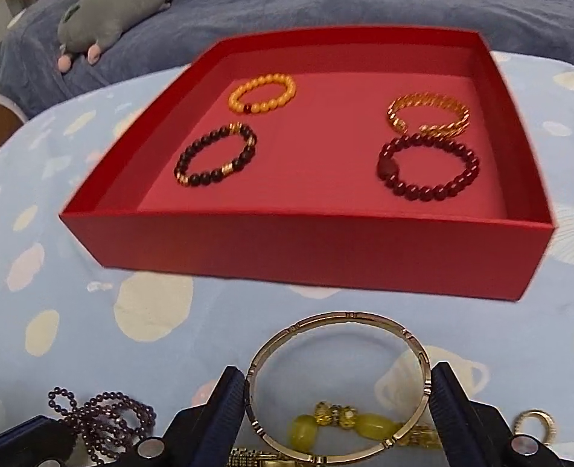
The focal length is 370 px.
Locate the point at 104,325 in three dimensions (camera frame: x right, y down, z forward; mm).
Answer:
(-105, 48, 190)

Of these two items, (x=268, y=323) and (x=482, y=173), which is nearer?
(x=268, y=323)

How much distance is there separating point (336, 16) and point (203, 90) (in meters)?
0.565

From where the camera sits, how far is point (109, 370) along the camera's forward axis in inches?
6.66

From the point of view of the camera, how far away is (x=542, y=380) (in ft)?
0.385

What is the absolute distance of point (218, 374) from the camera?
0.510 feet

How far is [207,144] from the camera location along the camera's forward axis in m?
0.284

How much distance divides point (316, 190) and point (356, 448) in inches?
5.74

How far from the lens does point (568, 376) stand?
114 mm

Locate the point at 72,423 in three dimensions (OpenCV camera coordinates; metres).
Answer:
(-0.100, 0.079, 0.132)

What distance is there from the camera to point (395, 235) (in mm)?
135

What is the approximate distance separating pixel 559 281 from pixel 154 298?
0.210m

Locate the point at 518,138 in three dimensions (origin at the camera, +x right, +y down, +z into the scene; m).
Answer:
(0.114, -0.052, 0.159)

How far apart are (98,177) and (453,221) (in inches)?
7.95

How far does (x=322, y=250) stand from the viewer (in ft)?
0.501

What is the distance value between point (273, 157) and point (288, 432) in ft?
0.582

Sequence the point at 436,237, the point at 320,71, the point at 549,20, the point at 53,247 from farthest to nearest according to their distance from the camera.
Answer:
the point at 549,20 > the point at 320,71 > the point at 53,247 > the point at 436,237

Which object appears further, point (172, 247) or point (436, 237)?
point (172, 247)

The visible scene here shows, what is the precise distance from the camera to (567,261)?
15.1 centimetres

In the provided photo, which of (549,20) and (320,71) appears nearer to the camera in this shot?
(320,71)

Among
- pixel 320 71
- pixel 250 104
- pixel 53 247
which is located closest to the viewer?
pixel 53 247

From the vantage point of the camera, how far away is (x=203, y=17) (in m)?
0.863

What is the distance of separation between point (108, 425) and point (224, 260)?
3.80 inches
